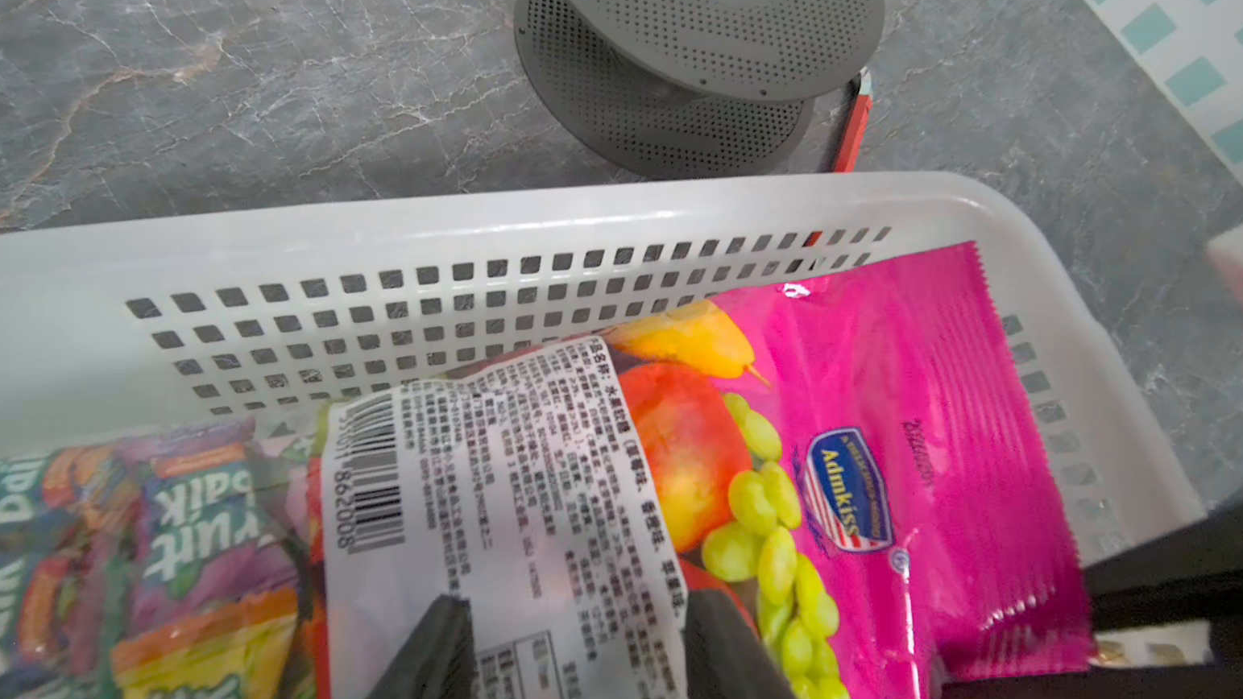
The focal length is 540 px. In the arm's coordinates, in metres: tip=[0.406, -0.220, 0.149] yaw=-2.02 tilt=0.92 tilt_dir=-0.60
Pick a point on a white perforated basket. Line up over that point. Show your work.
White perforated basket: pixel (51, 337)
Where the gripper would land: (565, 624)
Gap right in the picture ≈ -0.123 m
Gap up in the picture ≈ 0.057 m
Picture right, in the arm's axes = (cos(yaw), sin(yaw)) = (cos(-2.02), sin(-2.02)) = (-0.434, -0.901)
Picture up, in the arm's axes = (-sin(yaw), cos(yaw)) = (0.901, -0.434)
Move = gap right · picture right + gap up · picture up = -0.123 · (-0.434, -0.901) + 0.057 · (0.901, -0.434) = (0.105, 0.086) m
New position = tip + move = (0.406, -0.220) + (0.105, 0.086) = (0.511, -0.134) m
Distance to move = √(0.105² + 0.086²) = 0.136 m
Lined up before the move (within 0.02 m)? 0.136 ≥ 0.02, so no
